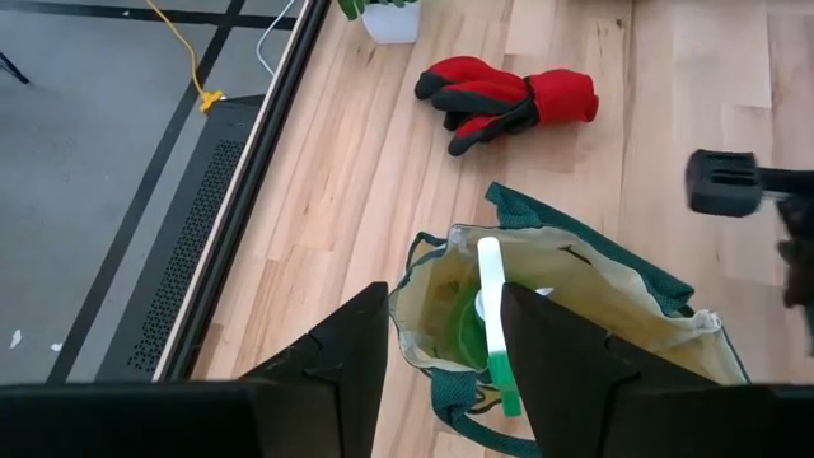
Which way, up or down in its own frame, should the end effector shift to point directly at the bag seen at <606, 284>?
down
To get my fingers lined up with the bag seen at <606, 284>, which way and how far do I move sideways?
right 10.5 centimetres
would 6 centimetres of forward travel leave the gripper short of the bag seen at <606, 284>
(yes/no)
yes
